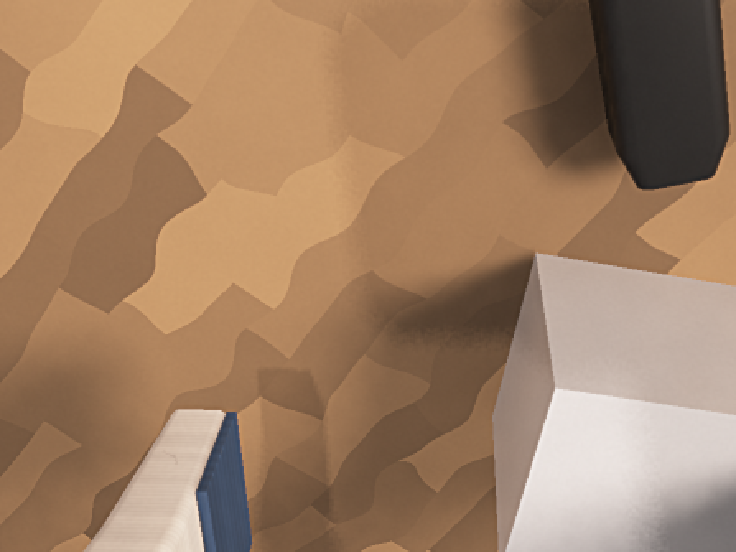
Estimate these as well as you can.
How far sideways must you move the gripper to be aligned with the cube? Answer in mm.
Right 13 mm.

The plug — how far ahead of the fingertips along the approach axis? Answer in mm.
15 mm.

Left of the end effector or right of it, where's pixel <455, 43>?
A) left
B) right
A

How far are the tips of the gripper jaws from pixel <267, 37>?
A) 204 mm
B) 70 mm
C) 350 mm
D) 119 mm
B

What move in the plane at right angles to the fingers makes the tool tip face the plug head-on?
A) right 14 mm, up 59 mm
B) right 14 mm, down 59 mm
A

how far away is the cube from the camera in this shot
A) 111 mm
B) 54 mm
A

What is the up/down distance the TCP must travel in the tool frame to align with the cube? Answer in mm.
Up 12 mm.

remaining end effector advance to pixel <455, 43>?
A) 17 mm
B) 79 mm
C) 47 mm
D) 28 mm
D

